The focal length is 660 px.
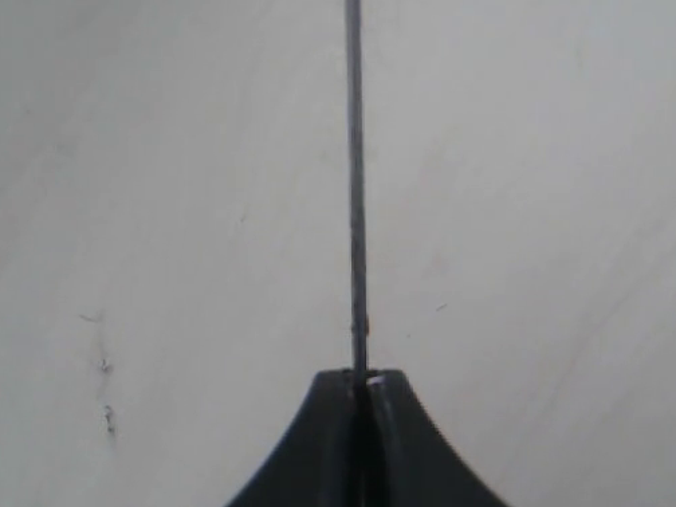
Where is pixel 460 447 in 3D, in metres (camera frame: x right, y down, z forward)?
(0.048, 0.076, 0.259)

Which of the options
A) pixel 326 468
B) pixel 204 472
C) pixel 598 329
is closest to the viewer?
pixel 326 468

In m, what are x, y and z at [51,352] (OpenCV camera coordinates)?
(-0.118, 0.041, 0.278)

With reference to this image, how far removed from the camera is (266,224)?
0.823 feet

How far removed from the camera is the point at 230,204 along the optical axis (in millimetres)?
252

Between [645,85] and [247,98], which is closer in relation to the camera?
[645,85]

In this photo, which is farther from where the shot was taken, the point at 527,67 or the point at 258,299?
the point at 258,299

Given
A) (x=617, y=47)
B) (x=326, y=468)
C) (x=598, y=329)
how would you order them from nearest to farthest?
(x=326, y=468) < (x=617, y=47) < (x=598, y=329)

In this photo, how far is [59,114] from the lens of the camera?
252 mm

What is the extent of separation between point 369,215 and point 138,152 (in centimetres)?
9.1

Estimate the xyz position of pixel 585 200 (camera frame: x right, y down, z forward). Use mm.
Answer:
(87, -19, 230)

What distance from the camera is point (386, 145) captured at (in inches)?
9.30

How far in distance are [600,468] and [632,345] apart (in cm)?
5.1

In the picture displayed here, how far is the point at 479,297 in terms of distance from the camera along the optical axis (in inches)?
9.60

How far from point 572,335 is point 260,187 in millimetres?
128

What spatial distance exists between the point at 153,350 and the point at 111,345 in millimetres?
18

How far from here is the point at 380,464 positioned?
0.088 metres

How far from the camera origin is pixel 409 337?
0.826 ft

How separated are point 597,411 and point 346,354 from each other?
96mm

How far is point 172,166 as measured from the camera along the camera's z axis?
25.1 centimetres

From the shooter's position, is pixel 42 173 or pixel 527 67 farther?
pixel 42 173

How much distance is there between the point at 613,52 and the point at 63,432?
26.1 cm

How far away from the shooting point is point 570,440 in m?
0.252
